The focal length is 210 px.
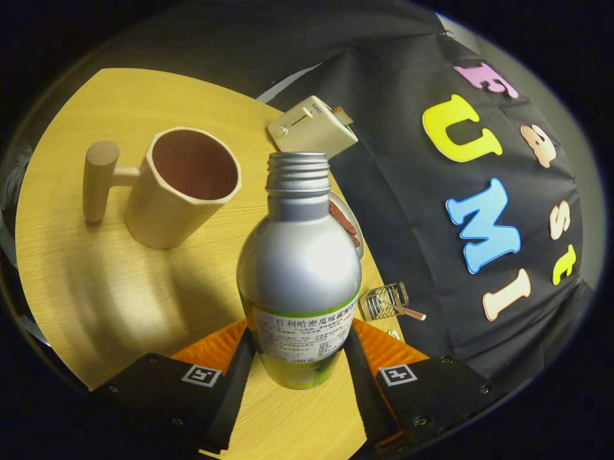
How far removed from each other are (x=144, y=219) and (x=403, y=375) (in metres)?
0.22

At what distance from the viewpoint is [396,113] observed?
0.65 metres

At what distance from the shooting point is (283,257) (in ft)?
0.26

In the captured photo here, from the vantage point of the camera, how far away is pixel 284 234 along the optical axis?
3.28 inches

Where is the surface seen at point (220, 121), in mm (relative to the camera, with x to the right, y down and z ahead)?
(-185, -275, 374)

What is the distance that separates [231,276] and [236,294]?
2.7 centimetres

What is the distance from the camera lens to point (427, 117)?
0.59m

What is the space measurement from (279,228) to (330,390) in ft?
1.16

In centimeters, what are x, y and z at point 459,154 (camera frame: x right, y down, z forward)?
(55.6, -32.4, 56.7)

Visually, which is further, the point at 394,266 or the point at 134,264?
the point at 394,266

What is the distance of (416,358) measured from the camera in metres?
0.08

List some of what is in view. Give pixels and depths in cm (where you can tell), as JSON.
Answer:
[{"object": "peg handle", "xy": [100, 183]}, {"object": "green-and-white label", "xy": [302, 337], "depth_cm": 8.8}, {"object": "small wire rack", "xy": [385, 301]}, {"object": "cream box-shaped toaster", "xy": [310, 128], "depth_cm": 43.5}, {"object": "round light-wood desk", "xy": [80, 287]}]

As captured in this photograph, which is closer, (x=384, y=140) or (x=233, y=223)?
(x=233, y=223)

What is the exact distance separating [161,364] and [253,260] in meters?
0.08

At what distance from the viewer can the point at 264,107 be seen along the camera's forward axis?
0.58m

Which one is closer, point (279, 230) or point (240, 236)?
point (279, 230)

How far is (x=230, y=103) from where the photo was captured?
0.43 m

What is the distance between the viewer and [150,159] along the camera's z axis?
11.0cm
